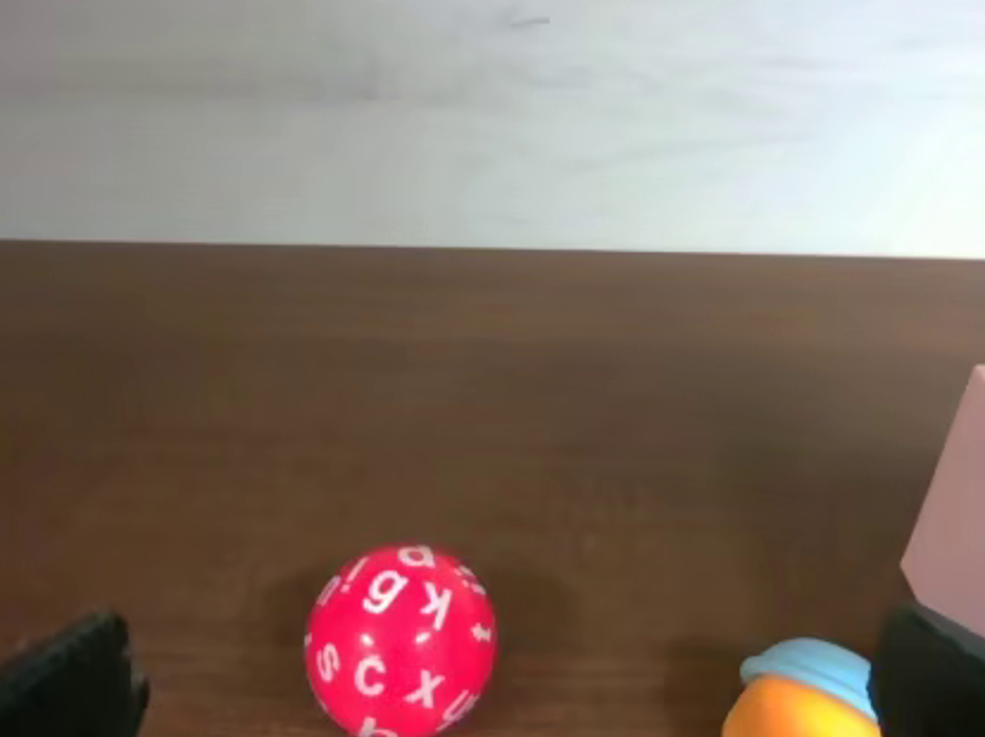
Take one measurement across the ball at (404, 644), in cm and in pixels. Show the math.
Real size ≈ 6.1 cm
Edge pixels: (305, 644), (496, 644)
Size in pixels = 496 − 305 = 191 px
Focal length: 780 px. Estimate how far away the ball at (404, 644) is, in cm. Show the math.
Distance from the camera = focal length × real size / size in pixels = 780 × 6.1 / 191 = 24.9 cm
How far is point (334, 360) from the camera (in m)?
0.482
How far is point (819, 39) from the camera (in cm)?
53.4
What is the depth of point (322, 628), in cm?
24.5
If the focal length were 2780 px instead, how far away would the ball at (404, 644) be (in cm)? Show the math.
Distance from the camera = focal length × real size / size in pixels = 2780 × 6.1 / 191 = 88.8 cm
